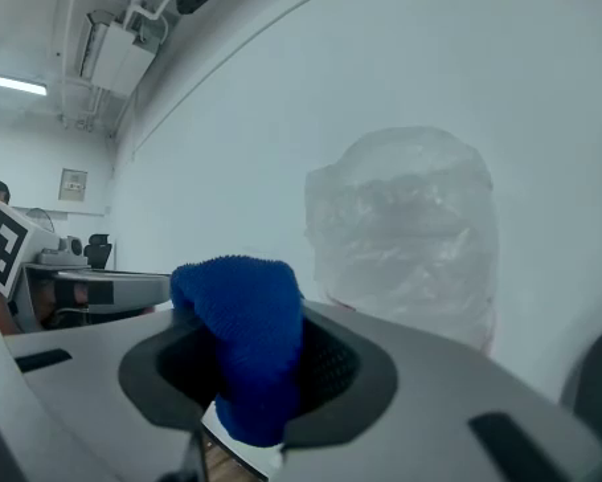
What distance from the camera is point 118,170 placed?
2.033 m

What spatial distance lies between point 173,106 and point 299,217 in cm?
127.2

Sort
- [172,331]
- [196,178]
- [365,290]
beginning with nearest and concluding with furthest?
[172,331] < [365,290] < [196,178]

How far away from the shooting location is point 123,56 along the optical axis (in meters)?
0.824

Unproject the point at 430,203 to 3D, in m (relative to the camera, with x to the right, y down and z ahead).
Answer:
(0.120, -0.030, 0.173)

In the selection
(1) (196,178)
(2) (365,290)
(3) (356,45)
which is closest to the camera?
(2) (365,290)

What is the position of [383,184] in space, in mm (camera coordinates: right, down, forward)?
(83, -53, 192)

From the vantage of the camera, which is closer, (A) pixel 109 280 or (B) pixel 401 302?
(A) pixel 109 280

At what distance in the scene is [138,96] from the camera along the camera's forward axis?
1.517m

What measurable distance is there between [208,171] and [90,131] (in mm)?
3664

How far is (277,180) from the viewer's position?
0.583 meters

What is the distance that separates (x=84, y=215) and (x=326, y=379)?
4240mm

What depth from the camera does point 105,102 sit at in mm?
1515

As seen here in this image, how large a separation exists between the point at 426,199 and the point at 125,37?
7.098ft

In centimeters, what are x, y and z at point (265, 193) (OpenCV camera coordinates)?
(-11.0, -14.7, 60.9)

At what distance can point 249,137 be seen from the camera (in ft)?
2.073

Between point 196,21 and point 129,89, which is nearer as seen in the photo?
point 196,21

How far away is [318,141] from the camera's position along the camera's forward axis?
1.652ft

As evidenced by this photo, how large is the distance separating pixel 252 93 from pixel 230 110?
0.429 feet

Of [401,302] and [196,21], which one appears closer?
[401,302]

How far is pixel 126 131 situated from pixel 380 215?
3.311 metres

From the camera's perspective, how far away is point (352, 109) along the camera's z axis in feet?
1.460

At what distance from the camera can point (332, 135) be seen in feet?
1.575
